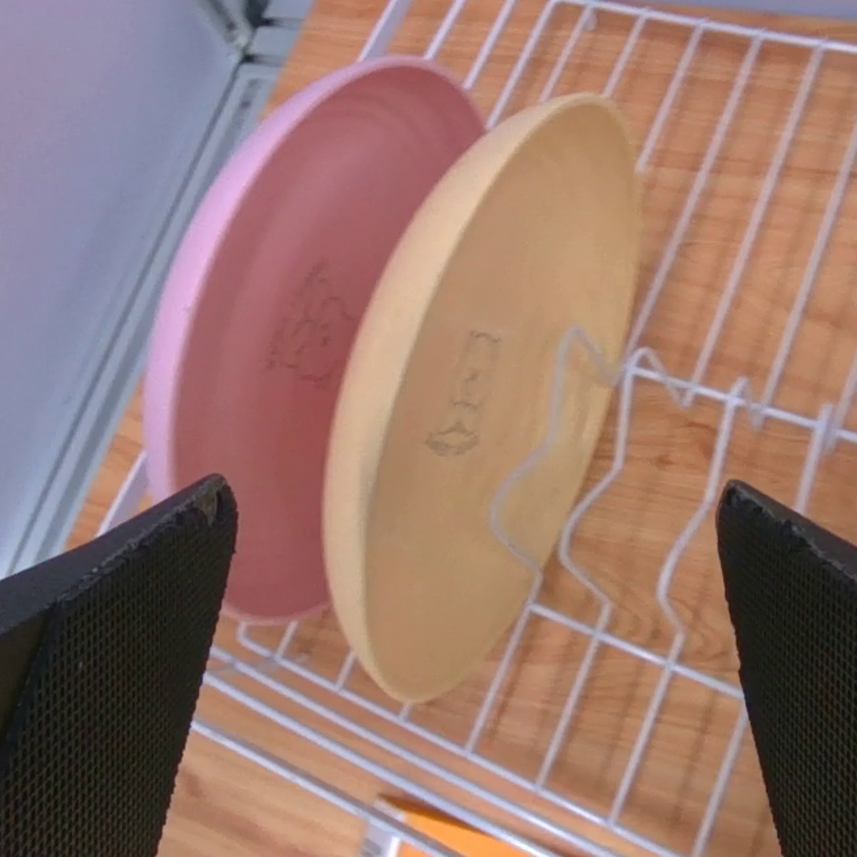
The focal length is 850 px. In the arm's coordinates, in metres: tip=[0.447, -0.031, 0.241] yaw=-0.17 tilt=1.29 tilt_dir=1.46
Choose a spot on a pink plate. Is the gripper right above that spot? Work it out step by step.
Pink plate: at (287, 337)
Going straight down, the gripper lands at: (588, 653)
Gap right in the picture ≈ -0.075 m
Gap up in the picture ≈ 0.076 m
Picture right, in the arm's axes = (cos(yaw), sin(yaw)) = (cos(-0.17), sin(-0.17)) = (0.986, -0.169)
Picture up, in the arm's axes = (-sin(yaw), cos(yaw)) = (0.169, 0.986)
Move = gap right * picture right + gap up * picture up = -0.075 * (0.986, -0.169) + 0.076 * (0.169, 0.986) = (-0.061, 0.088) m
Goal = tip + move = (0.447, -0.031) + (-0.061, 0.088) = (0.386, 0.057) m
Distance to move = sqrt((-0.061)^2 + 0.088^2) = 0.107 m
Lined up (within 0.02 m)? 0.107 >= 0.02, so no
